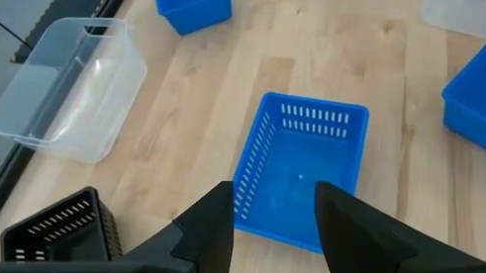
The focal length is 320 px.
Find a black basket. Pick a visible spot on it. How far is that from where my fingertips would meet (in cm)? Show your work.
Where the fingertips would meet: at (275, 197), depth: about 11.0 cm
Black basket: at (69, 232), depth: about 37.6 cm
Ahead = object depth - fingertip depth = 37.6 - 11.0 = 26.6 cm
Right of the fingertips: about -21.8 cm
Down from the fingertips: about 8.9 cm
Total distance = sqrt(ahead^2 + right^2 + down^2) = sqrt(26.6^2 + (-21.8)^2 + 8.9^2) = 35.5 cm
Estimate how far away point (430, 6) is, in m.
0.434
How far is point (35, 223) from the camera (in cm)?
34.8
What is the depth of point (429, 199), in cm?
32.2
